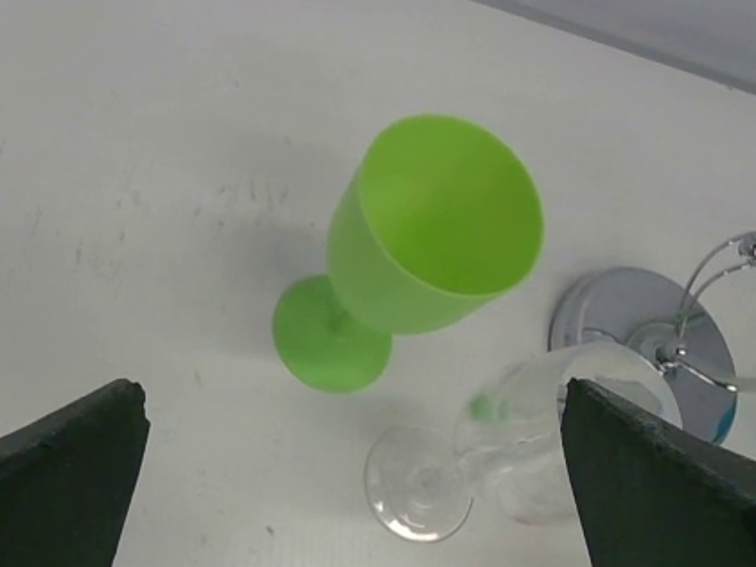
A grasp on the lime-green plastic cup at (439,221) requires a jaw opening of about 7.1cm.
